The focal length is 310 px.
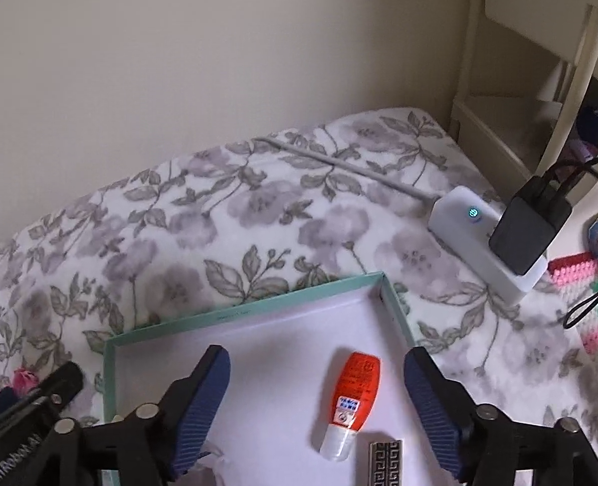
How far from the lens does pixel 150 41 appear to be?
11.08 inches

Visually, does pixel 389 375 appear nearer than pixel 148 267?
Yes

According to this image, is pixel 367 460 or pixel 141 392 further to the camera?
pixel 141 392

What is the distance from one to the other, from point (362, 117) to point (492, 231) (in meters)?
0.24

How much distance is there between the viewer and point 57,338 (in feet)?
0.81

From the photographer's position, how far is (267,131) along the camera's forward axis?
40.8cm

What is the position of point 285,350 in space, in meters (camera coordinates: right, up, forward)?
(-0.010, -0.079, 0.220)

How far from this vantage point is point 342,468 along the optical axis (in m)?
0.16

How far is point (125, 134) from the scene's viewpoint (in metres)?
0.35

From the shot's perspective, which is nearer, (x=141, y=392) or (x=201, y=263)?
(x=141, y=392)

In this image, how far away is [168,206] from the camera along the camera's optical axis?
336 mm

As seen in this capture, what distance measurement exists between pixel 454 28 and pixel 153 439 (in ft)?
1.75

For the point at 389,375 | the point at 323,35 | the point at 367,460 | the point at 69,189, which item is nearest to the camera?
the point at 367,460

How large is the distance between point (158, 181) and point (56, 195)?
0.20m

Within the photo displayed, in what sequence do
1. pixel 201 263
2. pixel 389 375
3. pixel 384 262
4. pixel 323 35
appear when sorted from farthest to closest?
pixel 323 35 > pixel 201 263 > pixel 384 262 > pixel 389 375

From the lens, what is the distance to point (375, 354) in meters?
0.21

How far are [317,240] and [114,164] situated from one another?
0.32 metres

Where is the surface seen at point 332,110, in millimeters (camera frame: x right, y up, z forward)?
(46, 188, 409)

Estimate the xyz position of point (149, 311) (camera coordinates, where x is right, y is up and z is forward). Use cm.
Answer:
(-13.8, -6.0, 25.5)

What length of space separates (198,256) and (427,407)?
0.820ft

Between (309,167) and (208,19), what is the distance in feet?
0.73

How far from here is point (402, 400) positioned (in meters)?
0.19

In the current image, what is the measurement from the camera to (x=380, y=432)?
0.17 meters
